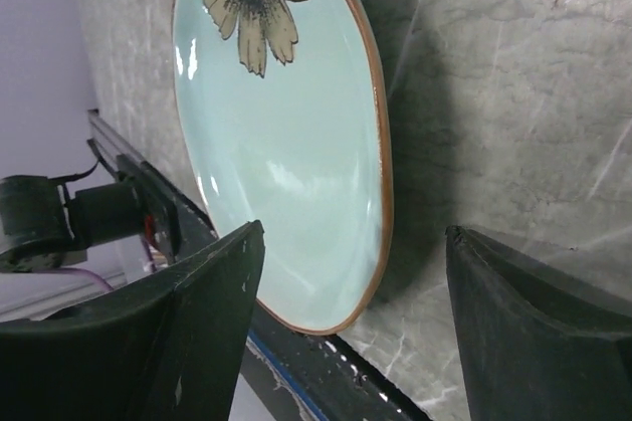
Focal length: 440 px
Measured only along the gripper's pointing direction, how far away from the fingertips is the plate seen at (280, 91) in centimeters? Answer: 8.5 centimetres
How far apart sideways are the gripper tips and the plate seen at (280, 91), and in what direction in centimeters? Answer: left: 3.7 centimetres
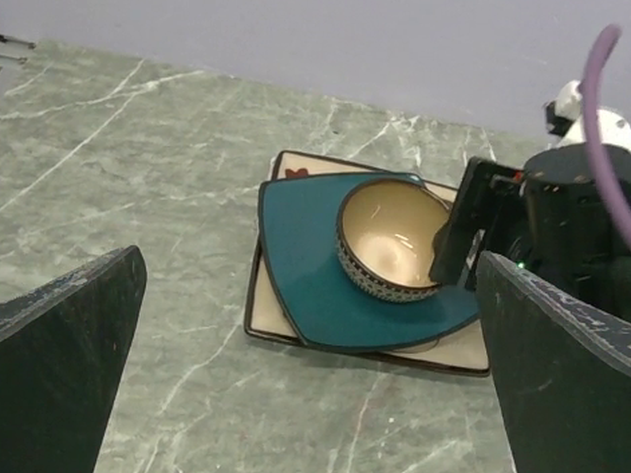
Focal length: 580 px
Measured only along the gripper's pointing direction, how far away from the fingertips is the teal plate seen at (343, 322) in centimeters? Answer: 13.6 centimetres
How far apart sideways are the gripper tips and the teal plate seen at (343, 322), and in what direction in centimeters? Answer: right: 1.4 centimetres
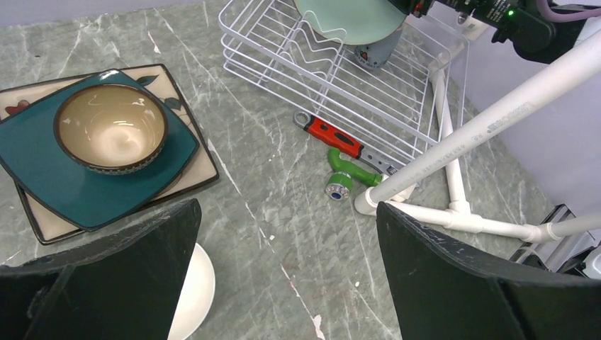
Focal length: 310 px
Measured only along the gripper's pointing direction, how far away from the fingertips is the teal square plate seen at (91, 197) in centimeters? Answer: 11.4 centimetres
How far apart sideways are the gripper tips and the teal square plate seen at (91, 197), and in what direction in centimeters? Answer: left: 23.6 centimetres
